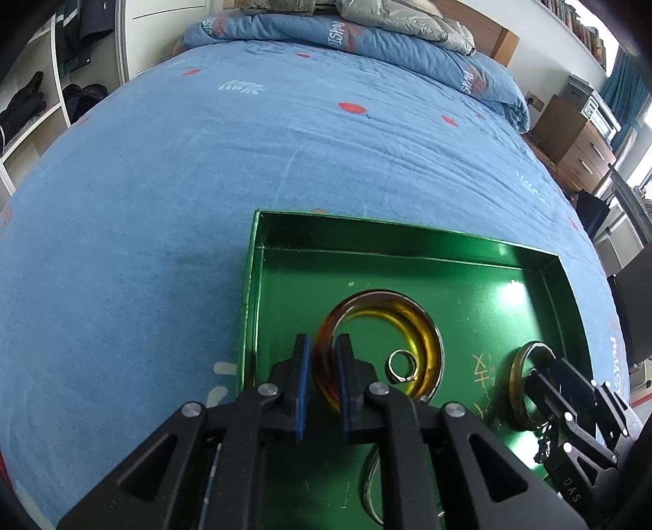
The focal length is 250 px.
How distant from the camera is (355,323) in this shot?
14.2 centimetres

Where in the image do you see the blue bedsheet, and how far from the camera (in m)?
(162, 183), 0.174 m

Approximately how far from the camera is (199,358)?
117mm

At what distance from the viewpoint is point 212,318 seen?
12.9 centimetres

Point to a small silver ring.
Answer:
(401, 367)

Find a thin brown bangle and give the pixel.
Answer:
[515, 379]

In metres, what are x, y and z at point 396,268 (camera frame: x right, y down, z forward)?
(0.050, -0.004, 0.166)

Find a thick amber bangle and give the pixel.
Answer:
(424,326)

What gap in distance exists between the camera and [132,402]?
95mm

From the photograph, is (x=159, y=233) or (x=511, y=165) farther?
(x=511, y=165)

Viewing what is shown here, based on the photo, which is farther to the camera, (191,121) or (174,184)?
(191,121)

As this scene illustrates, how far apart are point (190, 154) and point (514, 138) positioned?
0.93 metres

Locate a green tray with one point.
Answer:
(261, 261)

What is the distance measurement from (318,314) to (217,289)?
6.1 cm

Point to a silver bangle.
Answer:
[366, 485]

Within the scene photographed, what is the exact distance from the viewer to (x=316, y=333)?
0.14m

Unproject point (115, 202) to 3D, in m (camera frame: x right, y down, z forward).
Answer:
(-0.182, -0.063, 0.157)

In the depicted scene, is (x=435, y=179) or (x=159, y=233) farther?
(x=435, y=179)

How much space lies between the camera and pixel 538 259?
0.18m

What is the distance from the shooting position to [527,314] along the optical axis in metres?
0.17

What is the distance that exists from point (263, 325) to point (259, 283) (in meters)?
0.03

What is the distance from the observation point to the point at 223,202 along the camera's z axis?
0.564 feet

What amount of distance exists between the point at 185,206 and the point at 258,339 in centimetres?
11.8
